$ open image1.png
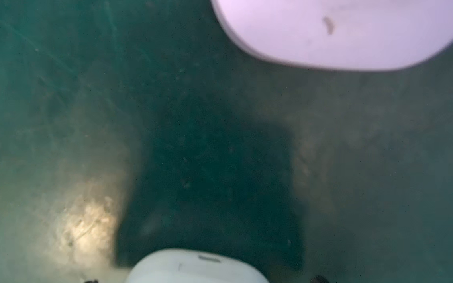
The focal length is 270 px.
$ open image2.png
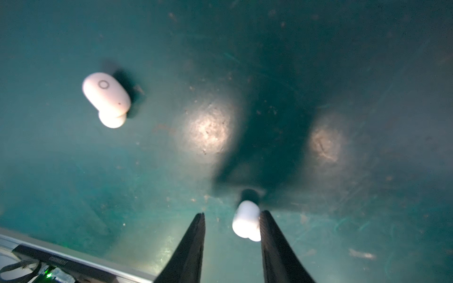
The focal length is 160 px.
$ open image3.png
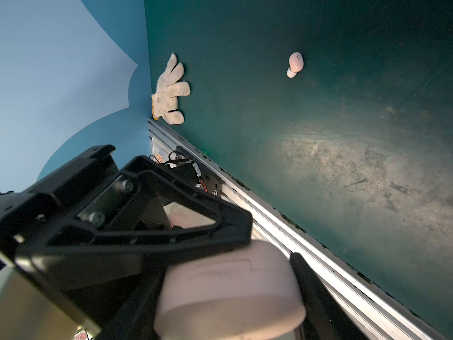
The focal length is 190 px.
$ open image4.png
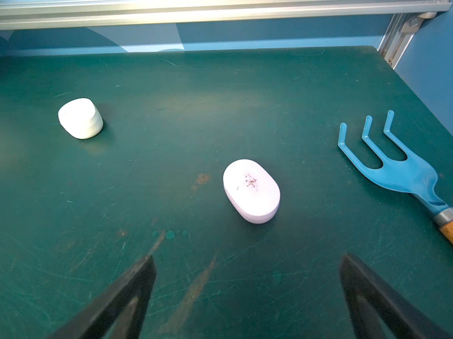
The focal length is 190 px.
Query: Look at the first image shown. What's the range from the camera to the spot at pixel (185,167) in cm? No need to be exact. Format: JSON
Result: {"answer_cm": 9}
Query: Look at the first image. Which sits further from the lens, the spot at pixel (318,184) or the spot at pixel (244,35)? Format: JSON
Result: {"answer": "spot at pixel (318,184)"}
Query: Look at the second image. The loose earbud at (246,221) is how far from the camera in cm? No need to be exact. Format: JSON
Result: {"answer_cm": 9}
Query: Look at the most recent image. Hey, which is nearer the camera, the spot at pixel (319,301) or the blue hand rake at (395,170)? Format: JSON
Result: {"answer": "spot at pixel (319,301)"}
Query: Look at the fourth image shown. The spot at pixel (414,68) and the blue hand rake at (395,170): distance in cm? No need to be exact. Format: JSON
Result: {"answer_cm": 26}
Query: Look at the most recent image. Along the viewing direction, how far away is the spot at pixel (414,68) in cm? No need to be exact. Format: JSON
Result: {"answer_cm": 30}
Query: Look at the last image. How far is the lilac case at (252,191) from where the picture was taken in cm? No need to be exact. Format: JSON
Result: {"answer_cm": 17}
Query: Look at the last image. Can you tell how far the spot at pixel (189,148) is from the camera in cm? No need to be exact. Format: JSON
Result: {"answer_cm": 24}
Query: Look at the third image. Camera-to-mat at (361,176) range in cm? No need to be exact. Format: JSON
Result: {"answer_cm": 23}
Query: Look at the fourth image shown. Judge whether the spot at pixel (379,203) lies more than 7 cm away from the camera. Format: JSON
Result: {"answer": true}
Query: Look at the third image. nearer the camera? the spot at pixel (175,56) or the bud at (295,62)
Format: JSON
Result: {"answer": "bud at (295,62)"}
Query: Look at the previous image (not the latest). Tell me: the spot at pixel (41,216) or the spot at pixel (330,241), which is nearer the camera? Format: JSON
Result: {"answer": "spot at pixel (41,216)"}
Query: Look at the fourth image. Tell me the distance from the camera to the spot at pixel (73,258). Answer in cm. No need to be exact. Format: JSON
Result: {"answer_cm": 18}
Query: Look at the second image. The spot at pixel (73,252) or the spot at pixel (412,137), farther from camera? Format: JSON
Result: {"answer": "spot at pixel (73,252)"}
